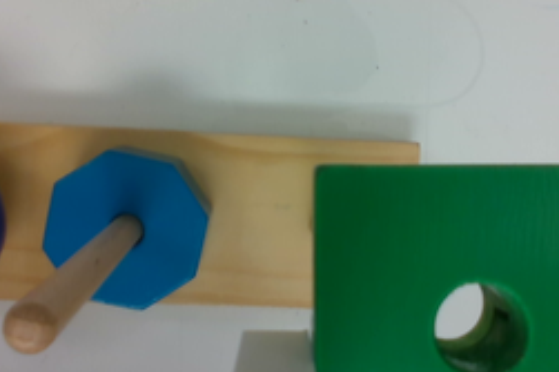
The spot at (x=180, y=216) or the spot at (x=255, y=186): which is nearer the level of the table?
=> the spot at (x=255, y=186)
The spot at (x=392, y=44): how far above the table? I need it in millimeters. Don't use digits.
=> zero millimetres
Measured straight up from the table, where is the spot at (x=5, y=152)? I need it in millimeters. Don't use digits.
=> nineteen millimetres
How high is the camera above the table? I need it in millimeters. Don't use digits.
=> three hundred fifty-four millimetres
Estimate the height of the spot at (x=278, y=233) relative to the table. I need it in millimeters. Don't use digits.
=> twenty-two millimetres
